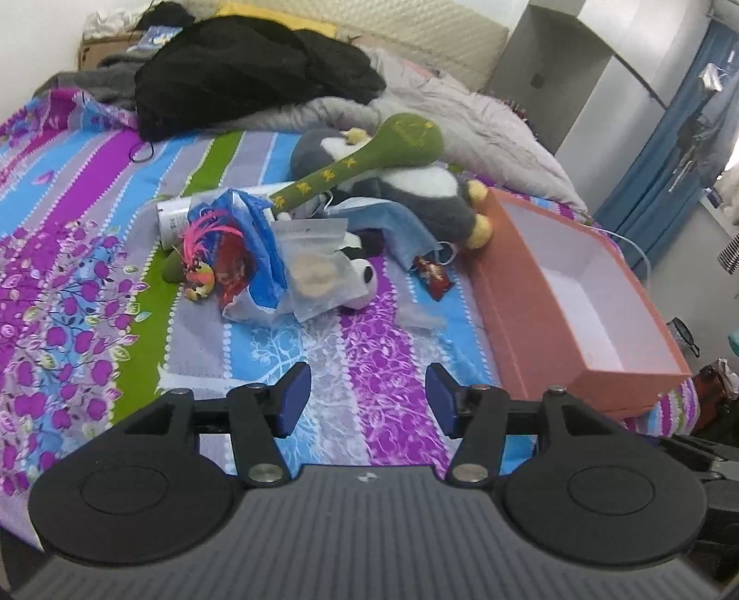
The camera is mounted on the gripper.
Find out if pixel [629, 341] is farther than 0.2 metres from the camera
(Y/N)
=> Y
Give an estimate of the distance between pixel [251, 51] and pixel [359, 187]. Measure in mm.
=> 377
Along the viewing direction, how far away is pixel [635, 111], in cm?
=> 152
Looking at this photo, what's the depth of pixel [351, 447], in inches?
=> 11
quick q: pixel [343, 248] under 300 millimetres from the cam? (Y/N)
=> N
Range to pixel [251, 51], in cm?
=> 51
